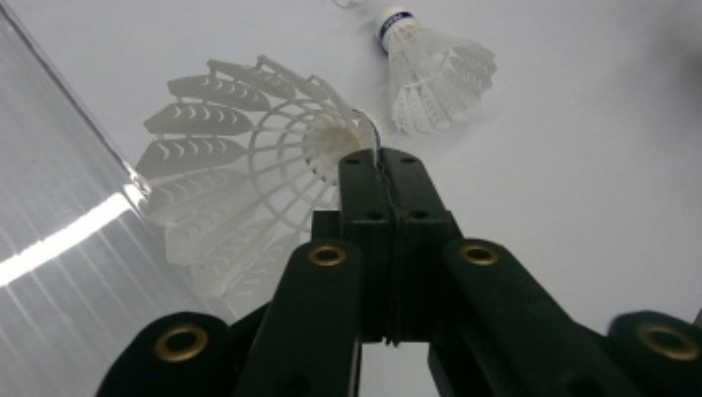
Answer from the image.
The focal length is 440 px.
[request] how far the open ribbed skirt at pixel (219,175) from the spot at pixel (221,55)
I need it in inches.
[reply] approx. 5.0 in
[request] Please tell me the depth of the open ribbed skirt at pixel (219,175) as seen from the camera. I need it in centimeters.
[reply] approx. 15.7 cm
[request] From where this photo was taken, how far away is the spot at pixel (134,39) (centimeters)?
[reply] approx. 24.5 cm
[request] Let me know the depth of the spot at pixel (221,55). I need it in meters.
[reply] approx. 0.257 m
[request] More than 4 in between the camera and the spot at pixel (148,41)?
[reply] yes
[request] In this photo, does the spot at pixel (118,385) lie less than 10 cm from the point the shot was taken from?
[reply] yes
